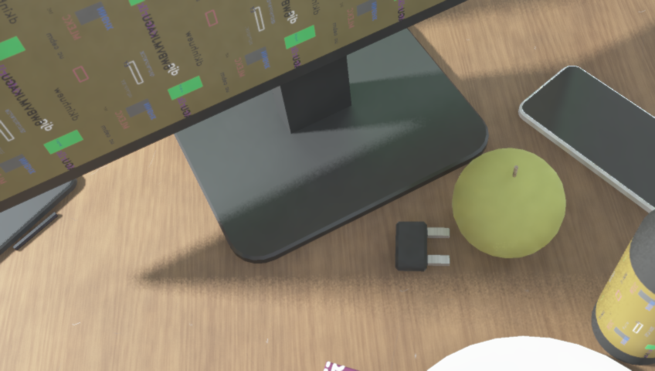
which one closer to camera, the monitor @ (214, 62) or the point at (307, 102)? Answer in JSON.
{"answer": "monitor @ (214, 62)"}

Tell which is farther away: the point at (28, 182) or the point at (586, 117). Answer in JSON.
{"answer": "point at (586, 117)"}

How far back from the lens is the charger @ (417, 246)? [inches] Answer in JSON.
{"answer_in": 20.1}

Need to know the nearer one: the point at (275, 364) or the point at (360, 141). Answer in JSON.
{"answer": "point at (275, 364)"}

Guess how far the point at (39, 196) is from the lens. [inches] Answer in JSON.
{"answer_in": 22.5}

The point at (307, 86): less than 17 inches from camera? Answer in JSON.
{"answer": false}

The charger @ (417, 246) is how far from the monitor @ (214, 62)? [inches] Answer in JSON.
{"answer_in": 7.4}

